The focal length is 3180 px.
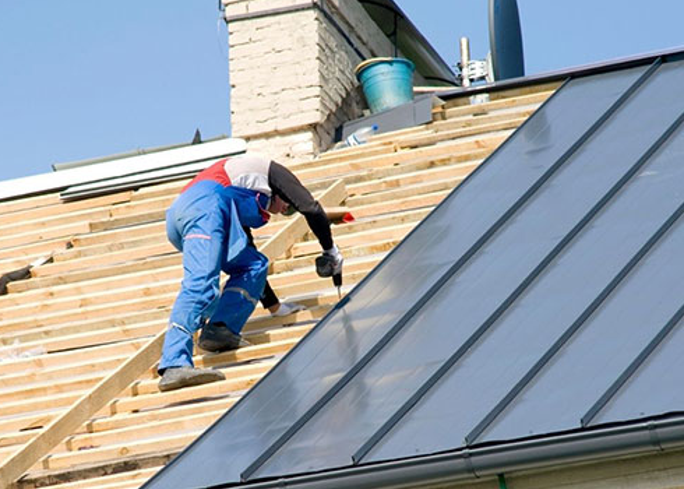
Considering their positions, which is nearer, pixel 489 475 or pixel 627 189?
pixel 489 475

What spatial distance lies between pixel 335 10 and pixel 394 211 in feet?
24.9

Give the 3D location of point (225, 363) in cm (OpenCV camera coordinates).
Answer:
(-61, 62, 1665)

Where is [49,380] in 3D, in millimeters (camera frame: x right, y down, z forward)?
(-1567, 729, 17087)

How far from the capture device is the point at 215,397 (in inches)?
617

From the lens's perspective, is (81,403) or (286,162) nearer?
(81,403)

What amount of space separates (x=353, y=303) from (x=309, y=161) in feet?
28.1

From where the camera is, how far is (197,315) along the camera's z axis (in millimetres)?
16200

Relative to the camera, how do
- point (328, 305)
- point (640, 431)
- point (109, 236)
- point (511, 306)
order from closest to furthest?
point (640, 431) < point (511, 306) < point (328, 305) < point (109, 236)

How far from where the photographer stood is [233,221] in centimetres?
1709

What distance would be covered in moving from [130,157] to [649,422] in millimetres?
15263

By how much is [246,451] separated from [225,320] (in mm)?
4123

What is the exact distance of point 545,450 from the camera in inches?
450

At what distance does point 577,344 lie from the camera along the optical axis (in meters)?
13.0

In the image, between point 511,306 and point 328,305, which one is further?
point 328,305

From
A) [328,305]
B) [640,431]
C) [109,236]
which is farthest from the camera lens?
[109,236]

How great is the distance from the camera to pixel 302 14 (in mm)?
26228

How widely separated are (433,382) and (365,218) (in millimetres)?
6590

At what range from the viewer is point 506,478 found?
11711 millimetres

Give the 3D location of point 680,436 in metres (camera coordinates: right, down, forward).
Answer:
(1.18, 0.67, 11.06)

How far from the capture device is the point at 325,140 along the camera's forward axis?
25373mm

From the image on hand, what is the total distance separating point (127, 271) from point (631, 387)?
8288 mm

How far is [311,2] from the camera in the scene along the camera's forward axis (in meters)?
26.2
